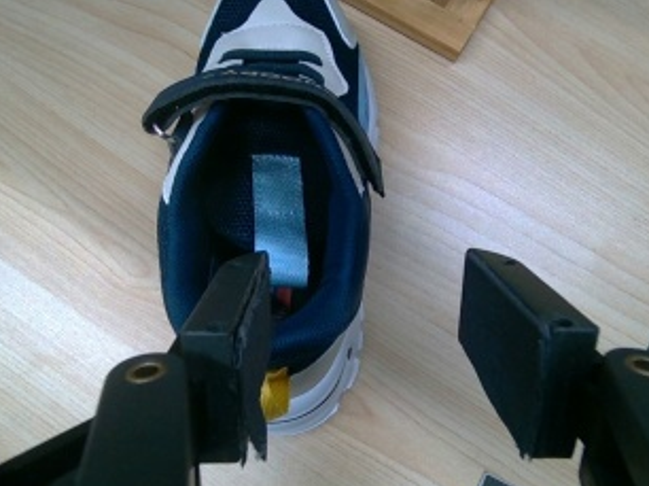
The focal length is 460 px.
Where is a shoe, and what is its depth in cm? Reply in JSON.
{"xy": [264, 122], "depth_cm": 19.0}
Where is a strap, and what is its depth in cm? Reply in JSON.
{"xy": [234, 83], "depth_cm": 14.7}
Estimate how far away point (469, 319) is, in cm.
10.6
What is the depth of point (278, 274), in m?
0.17
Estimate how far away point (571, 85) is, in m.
0.26
